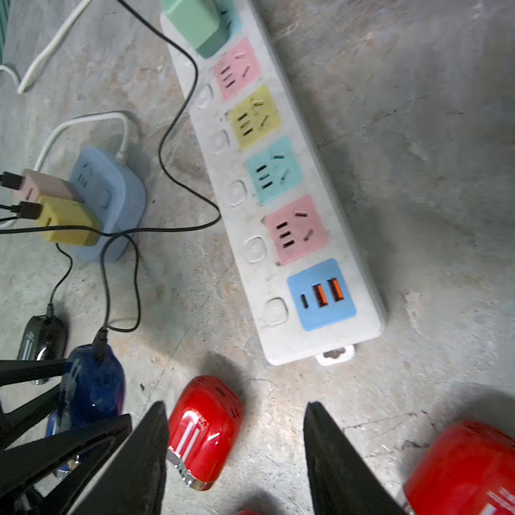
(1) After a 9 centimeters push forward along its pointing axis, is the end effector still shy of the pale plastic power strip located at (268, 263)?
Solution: Yes
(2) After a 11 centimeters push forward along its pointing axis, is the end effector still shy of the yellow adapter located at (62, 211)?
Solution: Yes
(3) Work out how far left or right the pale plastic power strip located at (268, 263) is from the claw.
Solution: 2.4 centimeters to the right
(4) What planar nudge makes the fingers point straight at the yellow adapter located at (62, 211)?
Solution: 15.5 centimeters to the left, 0.3 centimeters up
